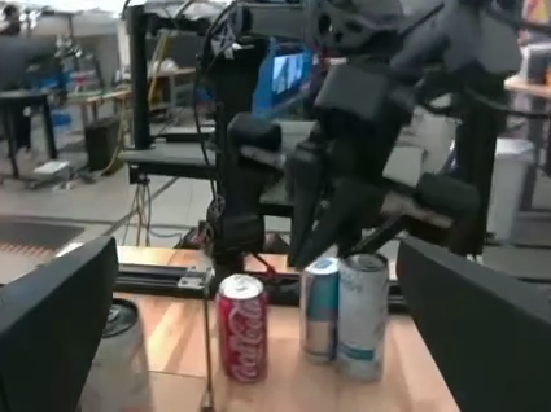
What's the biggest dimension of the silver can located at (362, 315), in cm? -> 15.9 centimeters
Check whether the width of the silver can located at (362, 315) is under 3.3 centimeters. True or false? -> false
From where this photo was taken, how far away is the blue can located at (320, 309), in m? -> 0.535 meters
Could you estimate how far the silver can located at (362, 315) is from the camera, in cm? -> 49.3 centimeters
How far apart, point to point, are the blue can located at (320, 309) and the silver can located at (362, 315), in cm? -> 5.7 centimeters
